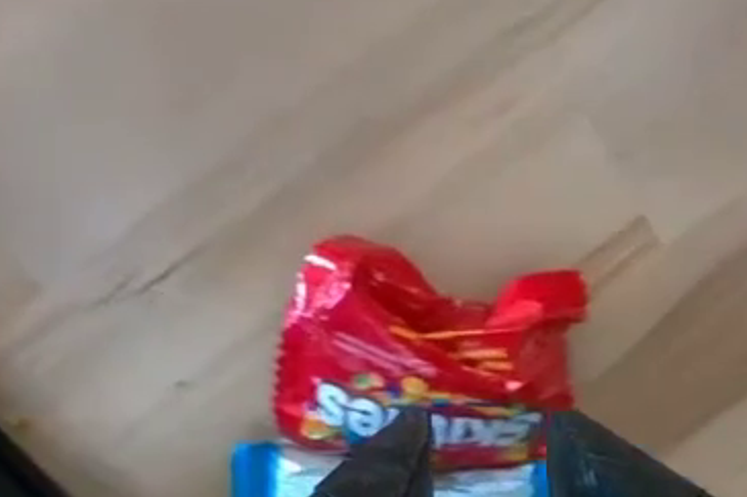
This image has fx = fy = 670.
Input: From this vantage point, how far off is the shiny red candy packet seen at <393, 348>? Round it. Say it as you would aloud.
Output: sixteen centimetres
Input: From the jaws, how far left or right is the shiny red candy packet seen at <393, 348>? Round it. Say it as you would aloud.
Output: two centimetres left
